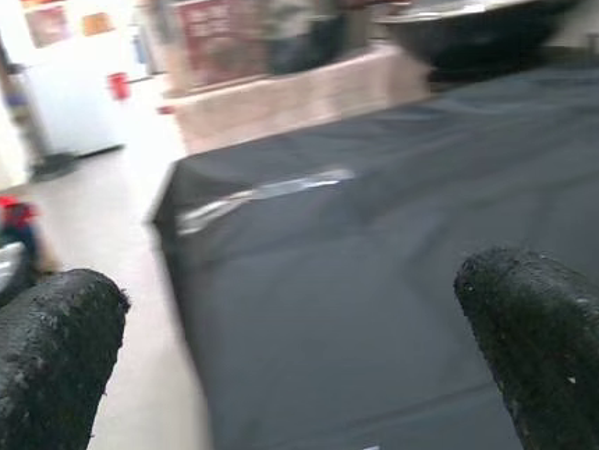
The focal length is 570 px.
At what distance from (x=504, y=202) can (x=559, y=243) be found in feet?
0.229

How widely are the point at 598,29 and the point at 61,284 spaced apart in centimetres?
106.9

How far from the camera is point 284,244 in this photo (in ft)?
1.436

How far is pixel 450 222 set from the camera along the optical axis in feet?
1.379

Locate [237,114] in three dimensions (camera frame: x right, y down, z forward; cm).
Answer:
(-12.7, -22.2, 114.8)

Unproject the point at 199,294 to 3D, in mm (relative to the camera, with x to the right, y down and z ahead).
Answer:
(-71, 50, 395)

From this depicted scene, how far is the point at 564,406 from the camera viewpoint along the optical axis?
2.95 inches

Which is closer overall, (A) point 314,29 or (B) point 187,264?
(B) point 187,264

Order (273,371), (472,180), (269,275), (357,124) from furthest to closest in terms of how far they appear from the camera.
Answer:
(357,124) > (472,180) > (269,275) > (273,371)

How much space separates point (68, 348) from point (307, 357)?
245 mm

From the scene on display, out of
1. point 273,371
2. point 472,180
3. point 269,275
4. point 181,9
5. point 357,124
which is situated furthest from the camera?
point 181,9

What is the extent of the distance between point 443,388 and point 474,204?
0.201 m

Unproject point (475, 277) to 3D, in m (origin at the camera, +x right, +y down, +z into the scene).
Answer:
(0.030, 0.009, 0.099)

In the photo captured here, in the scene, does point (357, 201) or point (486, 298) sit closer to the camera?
point (486, 298)

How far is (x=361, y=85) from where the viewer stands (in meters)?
1.174

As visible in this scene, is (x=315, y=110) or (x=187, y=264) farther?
(x=315, y=110)

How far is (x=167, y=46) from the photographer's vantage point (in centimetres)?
111.8

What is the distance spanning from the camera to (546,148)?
50.8cm

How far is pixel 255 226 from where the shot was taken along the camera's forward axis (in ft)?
1.565

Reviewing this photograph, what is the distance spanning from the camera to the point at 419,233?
16.29 inches

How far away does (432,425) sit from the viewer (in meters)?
0.253

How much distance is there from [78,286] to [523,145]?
0.505 m

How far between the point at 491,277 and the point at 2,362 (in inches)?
2.87
